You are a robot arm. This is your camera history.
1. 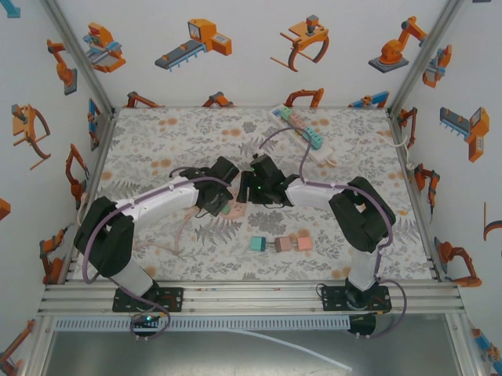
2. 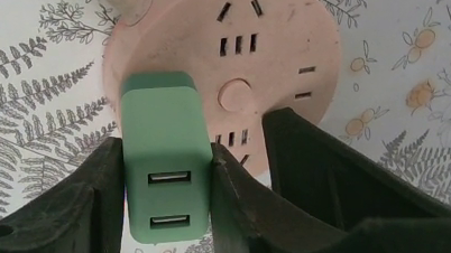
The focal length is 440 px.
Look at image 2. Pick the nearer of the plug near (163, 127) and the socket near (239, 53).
The plug is closer.
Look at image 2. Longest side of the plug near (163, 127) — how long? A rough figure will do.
I make the plug near (163, 127) about 6 centimetres.
